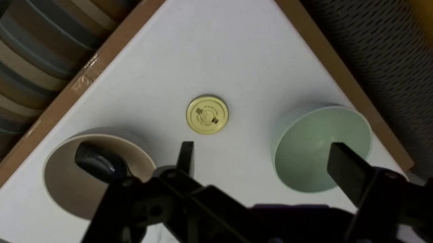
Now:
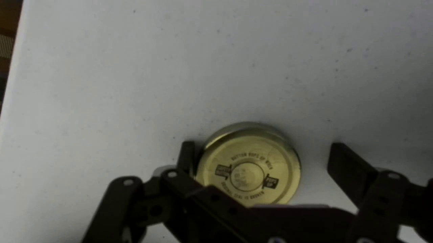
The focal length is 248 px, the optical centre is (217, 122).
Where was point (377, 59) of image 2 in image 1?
[272, 85]
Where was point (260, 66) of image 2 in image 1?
[232, 75]
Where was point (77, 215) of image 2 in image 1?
[130, 115]
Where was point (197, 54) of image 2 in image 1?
[211, 62]
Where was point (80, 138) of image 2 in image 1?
[149, 80]
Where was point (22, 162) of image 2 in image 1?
[116, 82]
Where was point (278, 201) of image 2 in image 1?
[223, 130]
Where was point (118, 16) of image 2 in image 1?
[186, 39]
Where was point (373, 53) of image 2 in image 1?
[271, 83]
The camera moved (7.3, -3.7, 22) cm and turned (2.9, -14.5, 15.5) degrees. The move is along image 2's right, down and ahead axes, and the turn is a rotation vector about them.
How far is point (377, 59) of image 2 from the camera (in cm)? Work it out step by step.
In image 1: (272, 85)
Lens distortion: small
Corrected for the turn = (272, 85) rotated by (-2.9, 14.5, -15.5) degrees = (330, 72)
Parallax in x = 330 - 377 = -47 px
Pixels from centre = 330 - 217 = 113 px
Depth = (focal length × move right - pixels from centre × move ahead) / parallax = (248 × 7.3 - 113 × 22) / (-47) = (1810.4 - 2486) / (-47) = -675.6 / (-47) = 14.4 cm
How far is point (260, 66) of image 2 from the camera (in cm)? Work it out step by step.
In image 1: (232, 75)
Lens distortion: small
Corrected for the turn = (232, 75) rotated by (-2.9, 14.5, -15.5) degrees = (284, 75)
Parallax in x = 284 - 260 = 24 px
Pixels from centre = 284 - 217 = 67 px
Depth = (focal length × move right - pixels from centre × move ahead) / parallax = (248 × 7.3 - 67 × 22) / 24 = (1810.4 - 1474) / 24 = 336.4 / 24 = 14.0 cm
